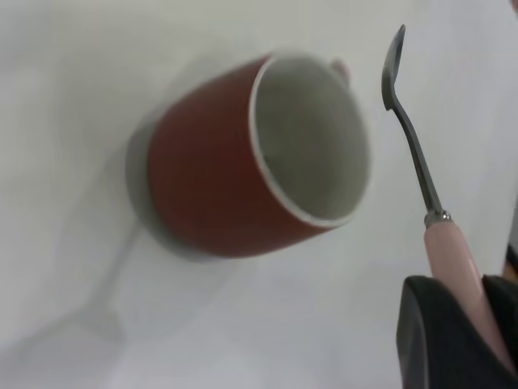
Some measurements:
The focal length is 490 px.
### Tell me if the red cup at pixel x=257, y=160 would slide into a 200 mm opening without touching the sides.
yep

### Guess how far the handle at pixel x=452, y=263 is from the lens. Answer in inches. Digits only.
4.7

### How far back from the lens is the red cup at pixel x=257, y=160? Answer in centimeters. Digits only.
19.7

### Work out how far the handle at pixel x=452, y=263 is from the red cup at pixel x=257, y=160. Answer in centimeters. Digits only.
9.6

